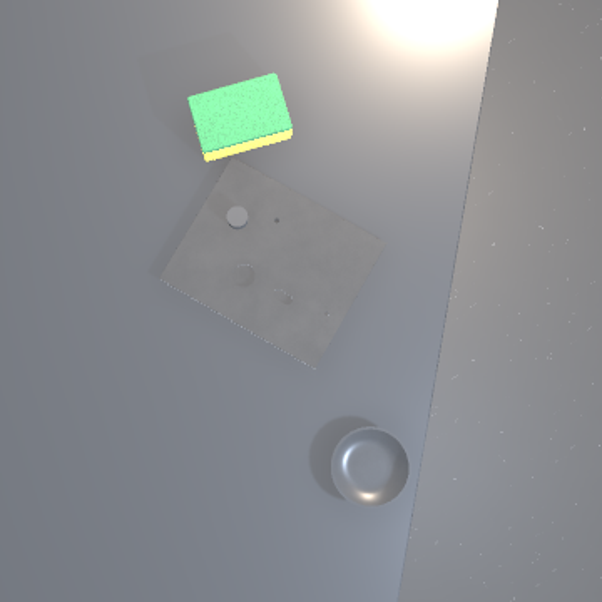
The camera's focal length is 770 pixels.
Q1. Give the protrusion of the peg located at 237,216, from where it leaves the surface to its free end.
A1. 1.5 centimetres

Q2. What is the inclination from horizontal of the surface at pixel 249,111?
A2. 0 deg

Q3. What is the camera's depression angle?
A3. 83 deg

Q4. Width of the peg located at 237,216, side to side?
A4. 2.5 centimetres

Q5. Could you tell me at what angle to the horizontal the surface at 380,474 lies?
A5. 1 deg

